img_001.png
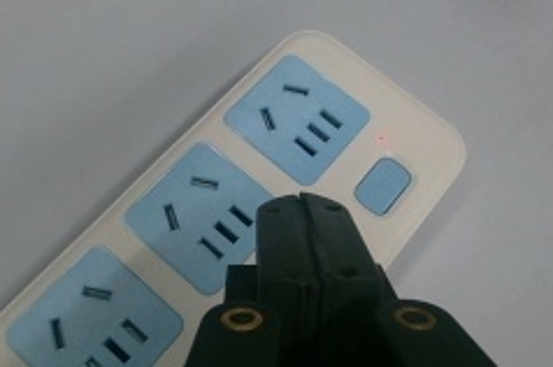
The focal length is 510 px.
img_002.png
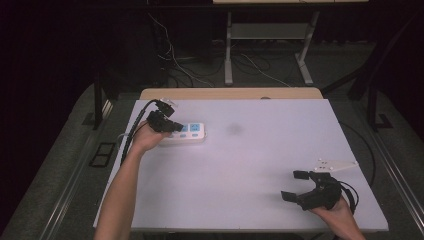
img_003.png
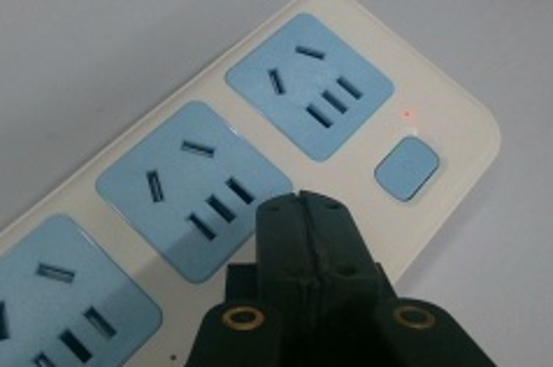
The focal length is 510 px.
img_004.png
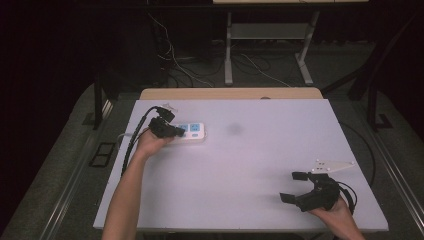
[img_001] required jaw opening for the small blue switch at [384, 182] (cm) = 1.2
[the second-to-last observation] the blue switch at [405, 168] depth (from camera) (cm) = 12.6
